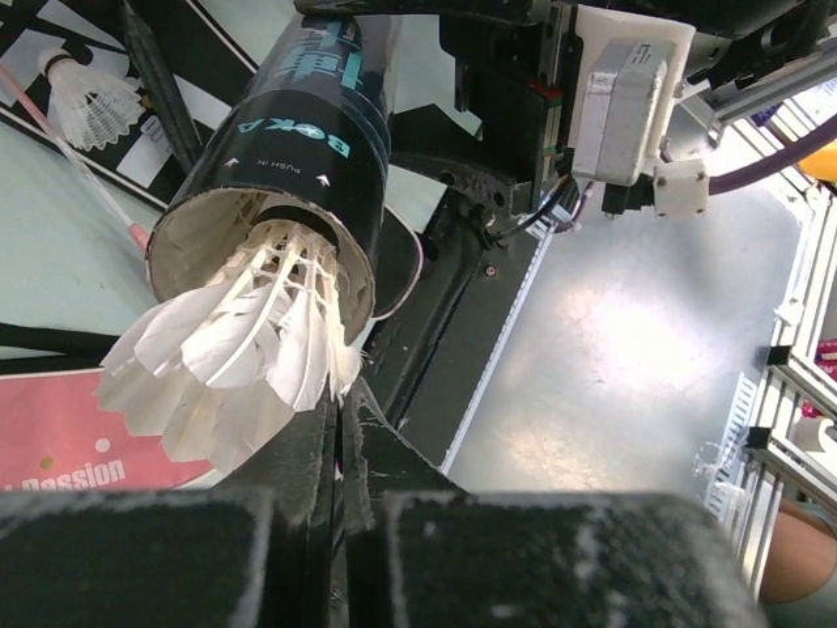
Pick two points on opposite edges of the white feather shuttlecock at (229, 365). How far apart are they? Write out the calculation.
Real span ≈ 5.9 cm
Edges: (141, 435), (337, 280)
Span in the image = √((337 - 141)² + (435 - 280)²) = 250 px
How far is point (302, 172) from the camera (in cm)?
15.5
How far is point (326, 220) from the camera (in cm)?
15.0
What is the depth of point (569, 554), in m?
0.032
